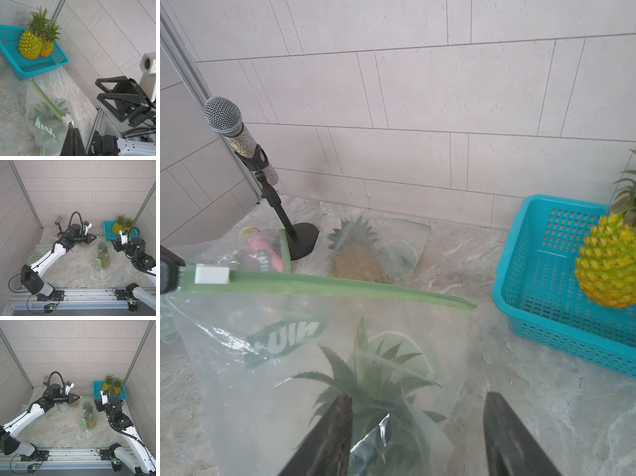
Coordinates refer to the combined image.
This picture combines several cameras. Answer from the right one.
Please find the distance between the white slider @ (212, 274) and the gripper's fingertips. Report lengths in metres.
0.13 m
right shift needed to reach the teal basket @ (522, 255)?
Yes
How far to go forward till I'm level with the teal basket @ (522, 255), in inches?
14 in
